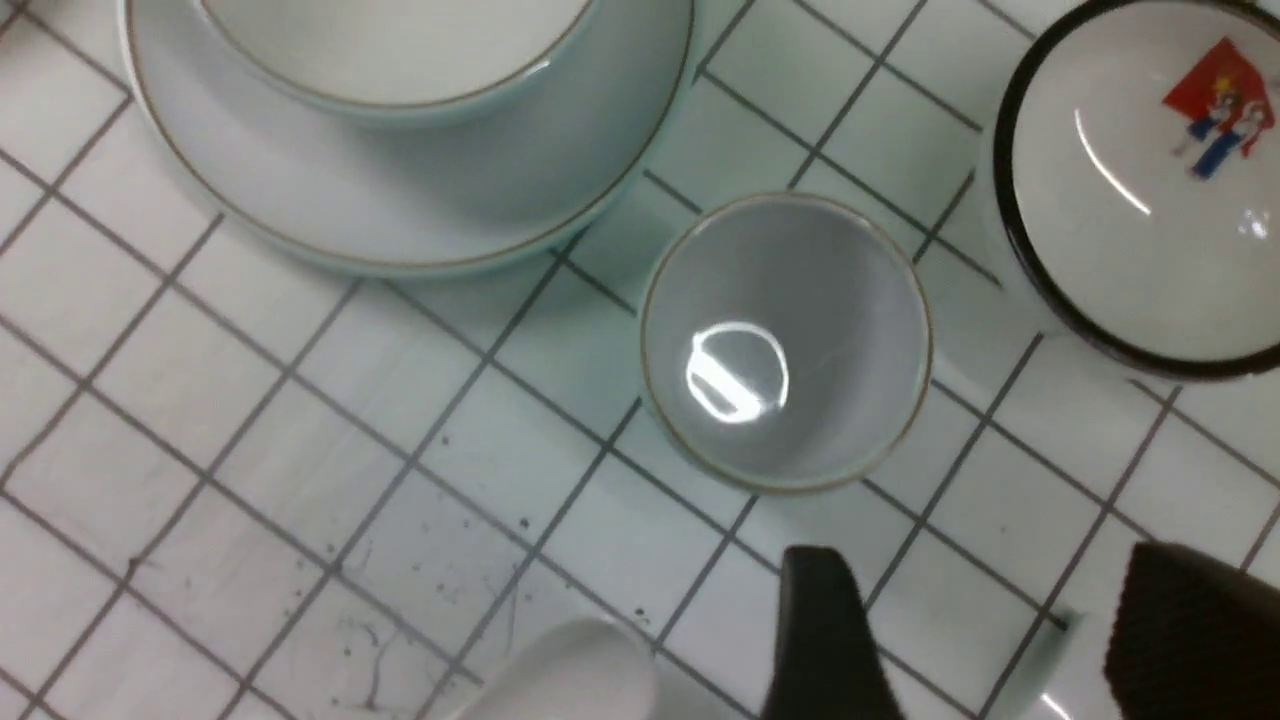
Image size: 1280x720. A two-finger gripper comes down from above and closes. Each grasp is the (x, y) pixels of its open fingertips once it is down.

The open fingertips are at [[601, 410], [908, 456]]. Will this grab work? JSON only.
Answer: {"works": true}

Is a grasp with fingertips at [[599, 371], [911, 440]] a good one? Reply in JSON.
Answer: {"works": true}

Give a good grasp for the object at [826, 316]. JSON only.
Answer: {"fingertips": [[659, 237], [874, 482]]}

